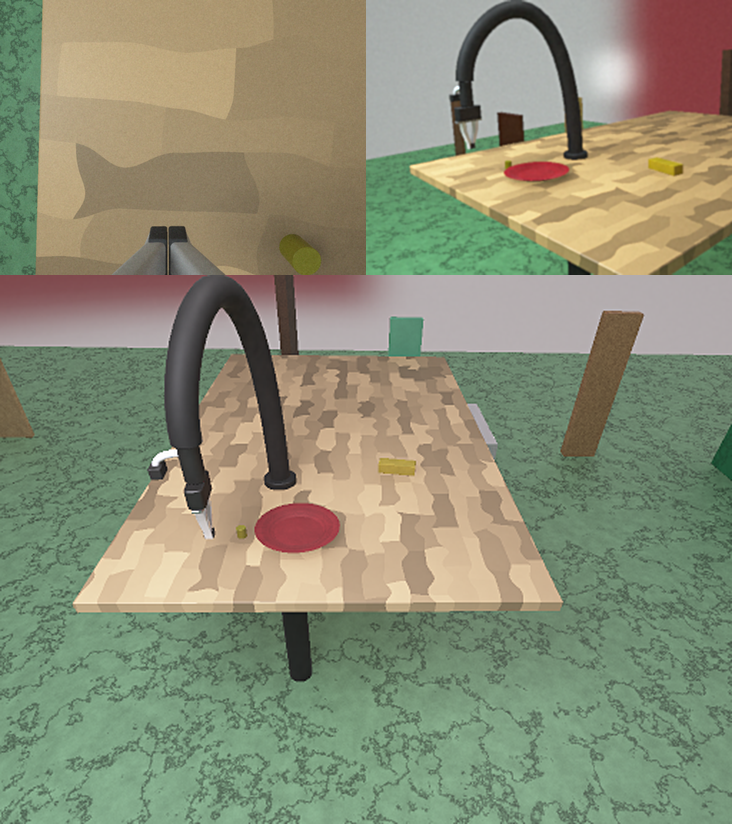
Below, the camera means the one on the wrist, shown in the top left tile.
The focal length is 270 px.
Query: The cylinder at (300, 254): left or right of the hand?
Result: Right.
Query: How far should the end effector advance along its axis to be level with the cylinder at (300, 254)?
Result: 0.061 m.
